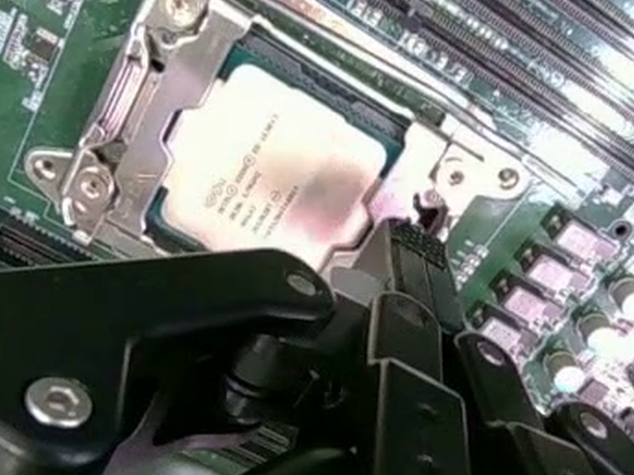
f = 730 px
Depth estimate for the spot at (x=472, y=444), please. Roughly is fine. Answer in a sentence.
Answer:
The depth of the spot at (x=472, y=444) is 10 cm.
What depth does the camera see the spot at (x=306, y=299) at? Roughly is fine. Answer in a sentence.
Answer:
The range from the camera to the spot at (x=306, y=299) is 11 cm.
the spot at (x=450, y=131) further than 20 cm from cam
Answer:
no
